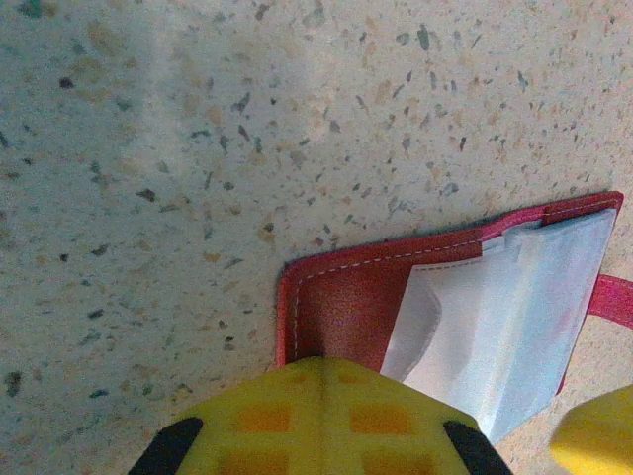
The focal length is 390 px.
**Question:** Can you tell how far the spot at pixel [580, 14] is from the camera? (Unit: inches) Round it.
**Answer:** about 4 inches

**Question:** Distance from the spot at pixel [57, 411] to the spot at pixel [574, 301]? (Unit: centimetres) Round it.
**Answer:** about 18 centimetres

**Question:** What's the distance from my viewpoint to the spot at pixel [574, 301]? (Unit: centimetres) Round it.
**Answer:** about 16 centimetres

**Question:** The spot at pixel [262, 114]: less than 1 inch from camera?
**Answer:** no

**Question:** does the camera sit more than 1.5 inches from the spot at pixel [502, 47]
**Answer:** yes

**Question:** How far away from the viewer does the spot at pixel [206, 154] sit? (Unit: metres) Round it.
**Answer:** about 0.06 metres

